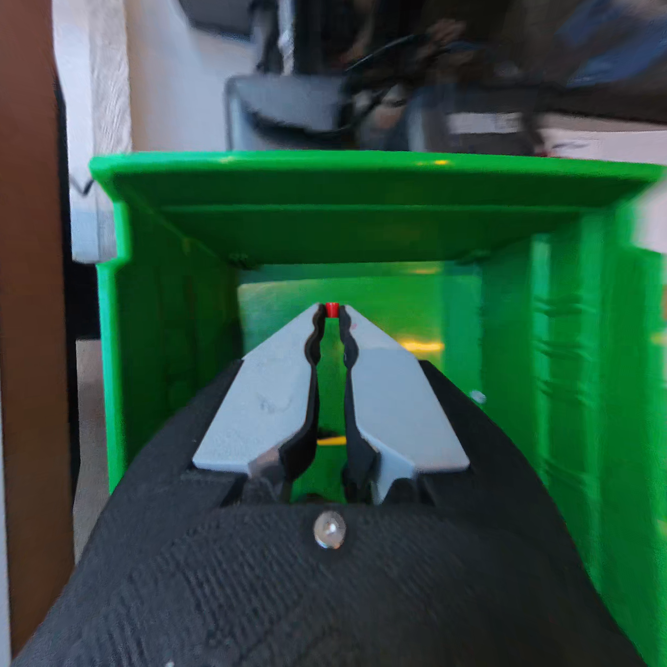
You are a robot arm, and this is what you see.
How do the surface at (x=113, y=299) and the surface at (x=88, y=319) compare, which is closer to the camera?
surface at (x=113, y=299)
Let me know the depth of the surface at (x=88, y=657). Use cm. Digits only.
3.7
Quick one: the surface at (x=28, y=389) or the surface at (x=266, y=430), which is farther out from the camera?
surface at (x=28, y=389)
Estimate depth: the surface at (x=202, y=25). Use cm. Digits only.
18.3
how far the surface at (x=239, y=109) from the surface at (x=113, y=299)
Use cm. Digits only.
9.3
